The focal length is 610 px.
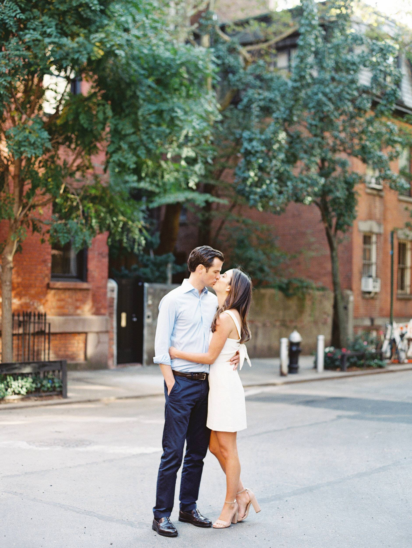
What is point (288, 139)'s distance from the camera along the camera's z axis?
1650cm

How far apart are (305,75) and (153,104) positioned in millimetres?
6609

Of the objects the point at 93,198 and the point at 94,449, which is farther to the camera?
the point at 93,198

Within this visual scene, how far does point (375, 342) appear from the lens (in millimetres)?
20062

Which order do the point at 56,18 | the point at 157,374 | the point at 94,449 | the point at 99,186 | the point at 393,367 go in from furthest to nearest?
the point at 393,367 > the point at 157,374 > the point at 99,186 > the point at 56,18 > the point at 94,449

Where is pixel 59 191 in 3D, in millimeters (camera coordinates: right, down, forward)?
(-2517, -1419, 10484)

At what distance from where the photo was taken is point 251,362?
18406 millimetres

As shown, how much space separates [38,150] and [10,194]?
147 centimetres

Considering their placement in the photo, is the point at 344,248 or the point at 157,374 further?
the point at 344,248

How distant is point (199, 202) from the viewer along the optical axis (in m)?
16.7

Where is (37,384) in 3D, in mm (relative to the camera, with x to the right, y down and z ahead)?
(-2939, 1936, 10680)

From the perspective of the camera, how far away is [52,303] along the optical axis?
14.3 meters

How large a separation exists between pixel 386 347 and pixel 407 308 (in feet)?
21.0

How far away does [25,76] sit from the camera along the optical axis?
422 inches

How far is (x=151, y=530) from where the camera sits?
4.46 meters

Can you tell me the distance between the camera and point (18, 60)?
9.45m

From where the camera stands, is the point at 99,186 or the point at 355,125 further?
the point at 355,125

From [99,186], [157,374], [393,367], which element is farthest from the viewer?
[393,367]

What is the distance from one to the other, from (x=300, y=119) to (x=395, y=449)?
1131 centimetres

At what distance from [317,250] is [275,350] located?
4.11 m

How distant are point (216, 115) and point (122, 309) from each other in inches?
236

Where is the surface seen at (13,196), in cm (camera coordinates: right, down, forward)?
(-340, -138, 1079)

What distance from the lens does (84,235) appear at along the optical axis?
10453 millimetres
